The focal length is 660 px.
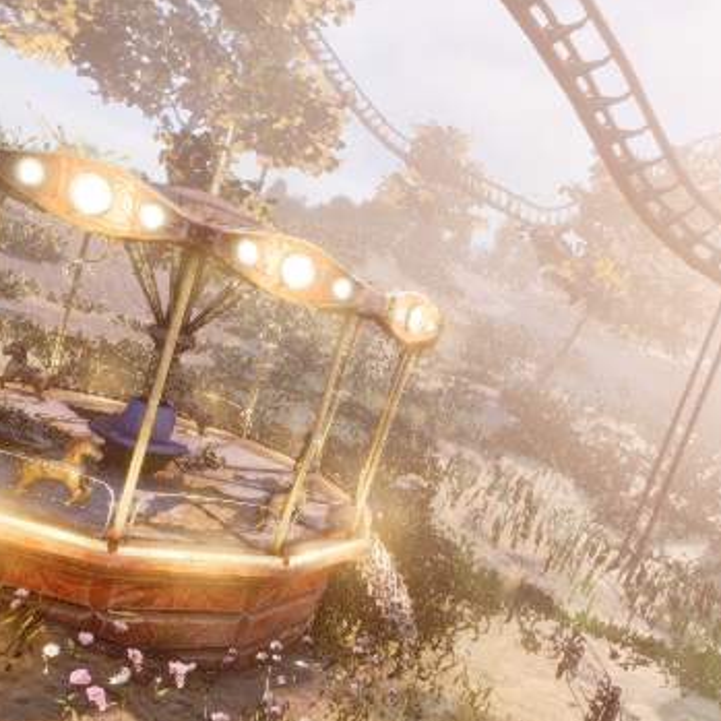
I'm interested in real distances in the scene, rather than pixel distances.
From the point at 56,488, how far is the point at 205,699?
11.3 ft

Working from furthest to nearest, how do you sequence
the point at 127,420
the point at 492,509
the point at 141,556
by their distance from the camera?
1. the point at 492,509
2. the point at 127,420
3. the point at 141,556

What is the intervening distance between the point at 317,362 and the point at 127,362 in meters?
11.2

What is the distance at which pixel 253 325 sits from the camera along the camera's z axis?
33151 millimetres

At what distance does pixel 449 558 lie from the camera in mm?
15421

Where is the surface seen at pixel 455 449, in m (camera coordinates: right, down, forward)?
(3.78, 3.55, 25.22)

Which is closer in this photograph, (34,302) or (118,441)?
(118,441)

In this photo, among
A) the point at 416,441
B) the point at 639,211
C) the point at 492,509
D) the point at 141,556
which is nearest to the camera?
the point at 141,556

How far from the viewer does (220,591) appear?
332 inches

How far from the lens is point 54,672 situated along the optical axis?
22.6 ft

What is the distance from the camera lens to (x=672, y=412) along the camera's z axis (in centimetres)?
4546

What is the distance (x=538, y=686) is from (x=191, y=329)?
7.95 metres

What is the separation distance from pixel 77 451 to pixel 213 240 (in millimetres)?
2982

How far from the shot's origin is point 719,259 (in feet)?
54.5

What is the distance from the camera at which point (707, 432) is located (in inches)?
1702

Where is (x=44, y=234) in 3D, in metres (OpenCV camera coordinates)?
(-13.98, -5.32, 33.61)

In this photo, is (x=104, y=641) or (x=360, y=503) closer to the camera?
(x=104, y=641)

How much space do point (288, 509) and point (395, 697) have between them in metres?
3.21

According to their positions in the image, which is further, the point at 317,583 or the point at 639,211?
the point at 639,211

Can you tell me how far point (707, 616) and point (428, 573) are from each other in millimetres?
9399

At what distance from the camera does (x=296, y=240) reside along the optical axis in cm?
756

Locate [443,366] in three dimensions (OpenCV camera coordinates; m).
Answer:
(5.15, 0.57, 39.82)

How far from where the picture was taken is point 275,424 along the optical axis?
66.4ft
